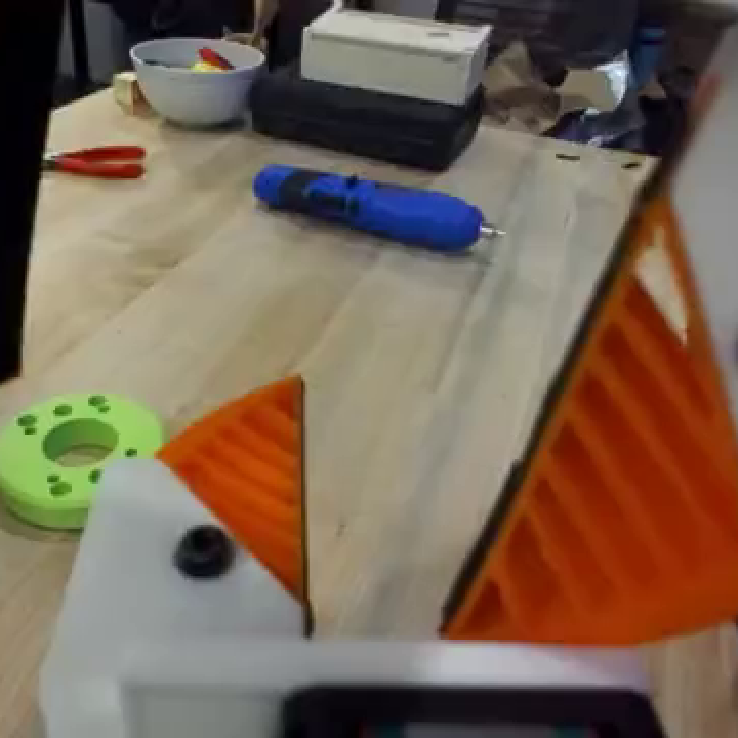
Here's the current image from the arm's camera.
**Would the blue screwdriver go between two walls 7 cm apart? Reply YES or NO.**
YES

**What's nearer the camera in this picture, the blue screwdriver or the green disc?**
green disc

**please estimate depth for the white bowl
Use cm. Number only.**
80.1

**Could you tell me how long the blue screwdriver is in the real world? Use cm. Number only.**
21.3

